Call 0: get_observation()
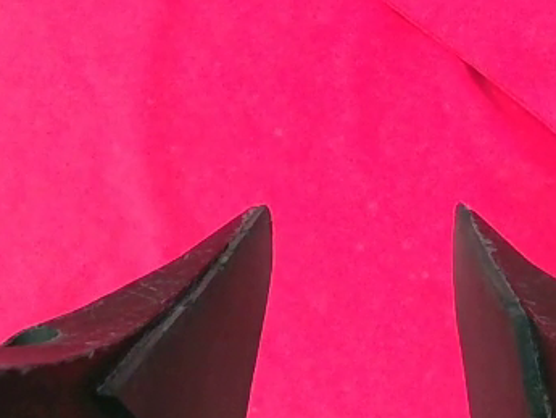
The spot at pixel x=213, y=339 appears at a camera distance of 106 mm.
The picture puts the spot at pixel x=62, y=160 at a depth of 295 mm.
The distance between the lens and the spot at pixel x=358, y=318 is 266 mm.
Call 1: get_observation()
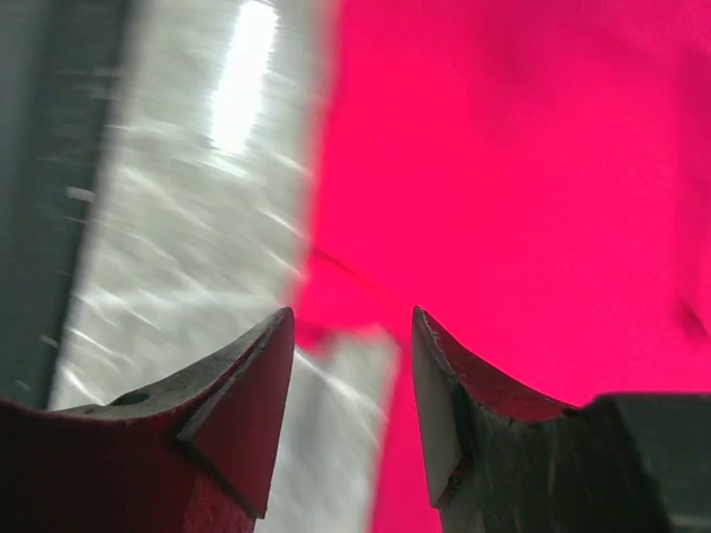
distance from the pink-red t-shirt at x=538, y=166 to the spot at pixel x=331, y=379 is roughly 170 mm
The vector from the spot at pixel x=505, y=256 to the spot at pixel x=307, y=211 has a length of 116 mm.
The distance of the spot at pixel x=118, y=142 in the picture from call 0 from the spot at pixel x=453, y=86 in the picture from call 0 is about 145 mm.
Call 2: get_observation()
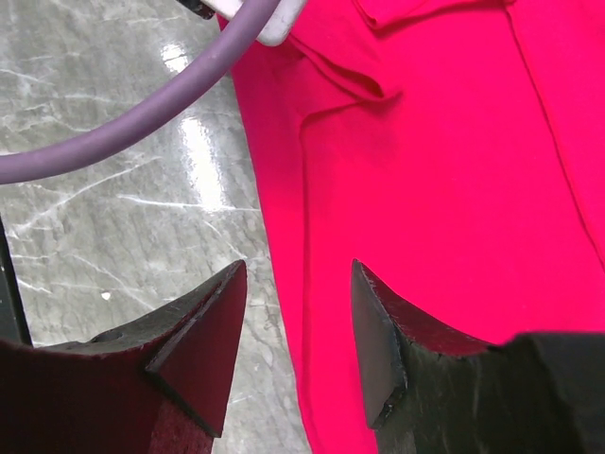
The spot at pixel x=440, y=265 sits 284 mm from the camera.
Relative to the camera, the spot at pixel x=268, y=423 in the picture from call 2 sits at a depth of 290 mm.
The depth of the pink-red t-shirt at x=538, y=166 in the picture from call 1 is 251 mm.
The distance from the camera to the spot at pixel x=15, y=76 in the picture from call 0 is 296 mm.
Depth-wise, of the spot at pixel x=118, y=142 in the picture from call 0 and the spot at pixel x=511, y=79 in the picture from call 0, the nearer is the spot at pixel x=511, y=79 in the picture from call 0.
